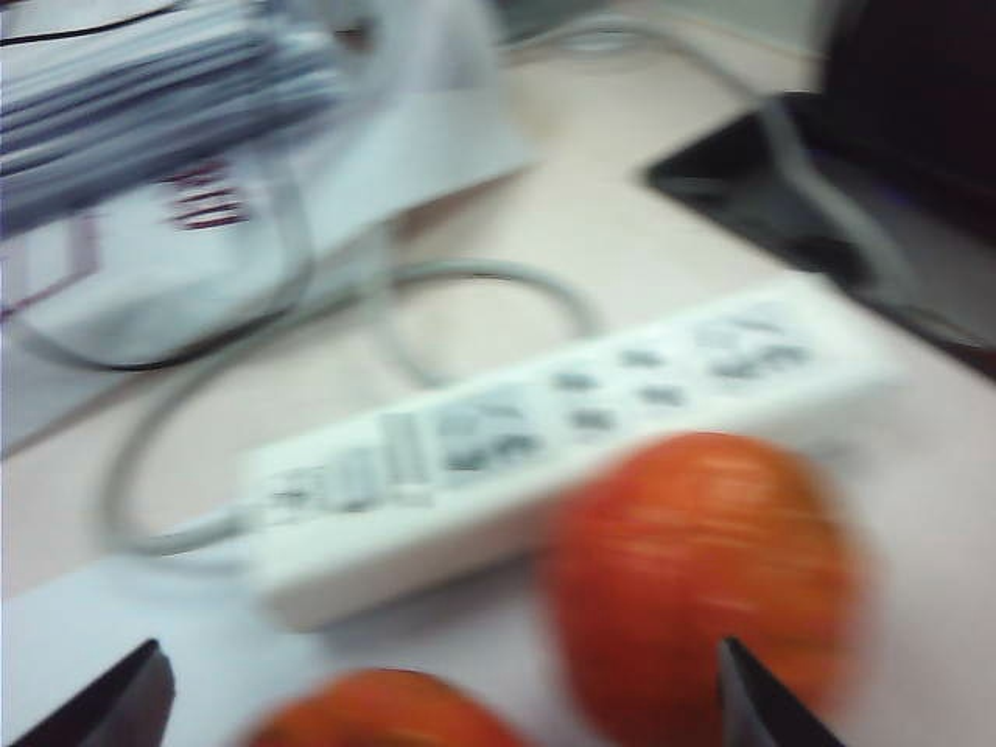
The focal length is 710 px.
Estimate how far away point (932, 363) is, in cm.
25.5
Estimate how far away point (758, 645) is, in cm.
13.5
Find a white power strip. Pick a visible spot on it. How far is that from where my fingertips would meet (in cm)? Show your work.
Where the fingertips would meet: at (440, 646), depth ≈ 9.6 cm
White power strip: at (547, 436), depth ≈ 21.4 cm
Forward = object depth - fingertip depth = 21.4 - 9.6 = 11.8 cm
Right of the fingertips ≈ 2.1 cm
Down from the fingertips ≈ -1.7 cm
Distance = √(forward² + right² + down²) = √(11.8² + 2.1² + (-1.7)²) = 12.1 cm
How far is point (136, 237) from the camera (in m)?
0.327
